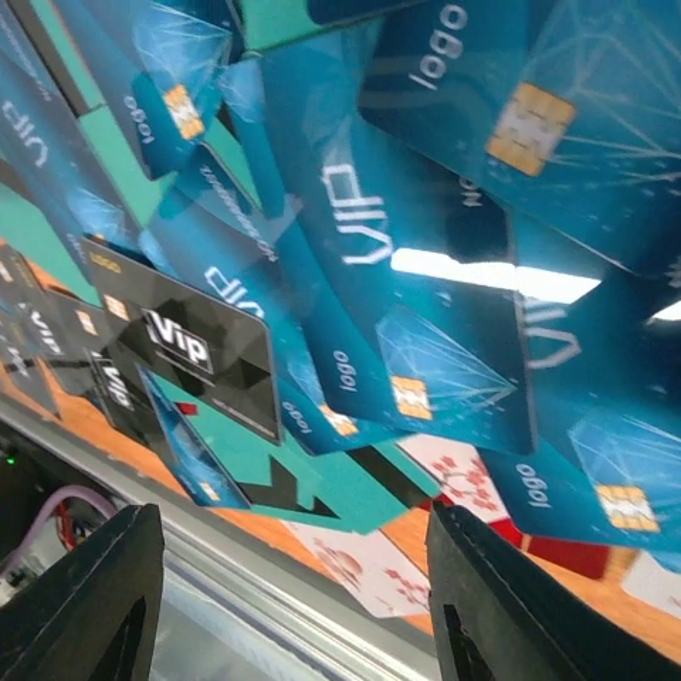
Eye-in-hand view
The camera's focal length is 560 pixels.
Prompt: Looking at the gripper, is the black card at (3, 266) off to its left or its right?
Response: Left.

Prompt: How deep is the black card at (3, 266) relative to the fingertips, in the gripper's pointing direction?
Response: 17.5 cm.

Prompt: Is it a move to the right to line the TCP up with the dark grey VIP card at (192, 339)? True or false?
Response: False.

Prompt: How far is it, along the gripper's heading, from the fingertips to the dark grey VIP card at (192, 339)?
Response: 9.0 cm.

